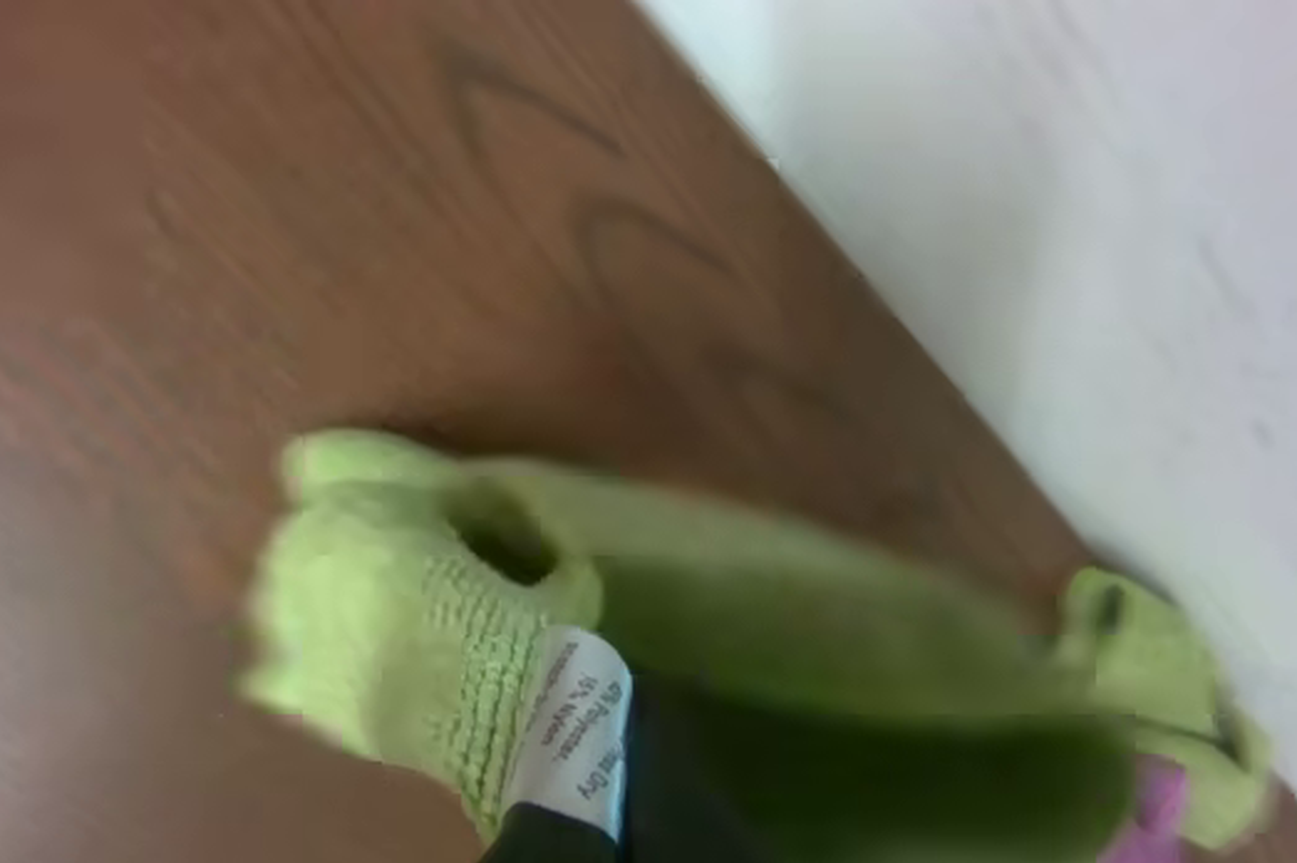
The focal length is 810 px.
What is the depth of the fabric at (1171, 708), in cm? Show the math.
True size ~ 17.9 cm
Opposite edges: (1076, 575), (1256, 825)
Size in the image = sqrt((1256 - 1076)**2 + (825 - 575)**2) = 308 px
Distance from the camera = focal length * true size / size in the image = 810 * 17.9 / 308 = 47.1 cm
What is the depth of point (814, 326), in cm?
45.1
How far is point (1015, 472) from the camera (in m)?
0.505
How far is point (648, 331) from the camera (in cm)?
41.1
